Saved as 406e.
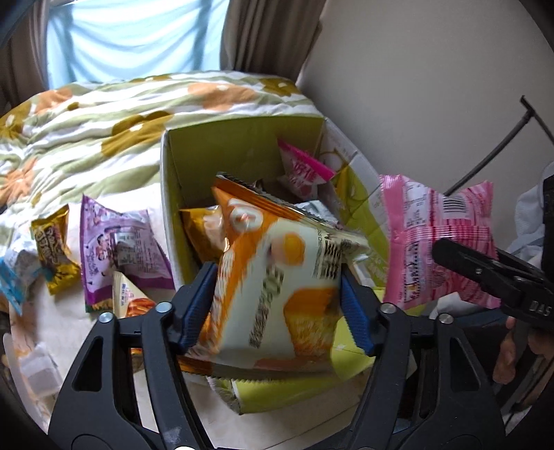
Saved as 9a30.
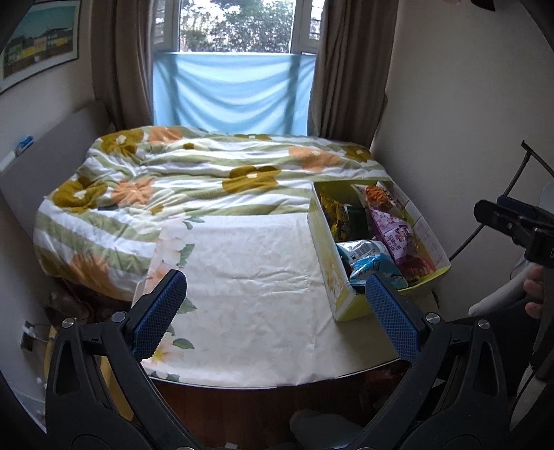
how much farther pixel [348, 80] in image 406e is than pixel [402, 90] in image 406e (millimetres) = 243
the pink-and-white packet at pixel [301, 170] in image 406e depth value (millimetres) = 301
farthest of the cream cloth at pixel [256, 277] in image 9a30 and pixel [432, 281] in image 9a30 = cream cloth at pixel [256, 277] in image 9a30
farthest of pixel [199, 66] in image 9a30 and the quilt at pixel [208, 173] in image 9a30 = pixel [199, 66] in image 9a30
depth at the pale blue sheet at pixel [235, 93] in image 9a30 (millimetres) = 1443
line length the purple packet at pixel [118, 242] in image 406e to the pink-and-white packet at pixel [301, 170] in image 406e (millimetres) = 256
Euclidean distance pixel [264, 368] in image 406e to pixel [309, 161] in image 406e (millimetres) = 263
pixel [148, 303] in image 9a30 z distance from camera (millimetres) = 76
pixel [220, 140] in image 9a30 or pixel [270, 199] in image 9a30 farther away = pixel [220, 140] in image 9a30
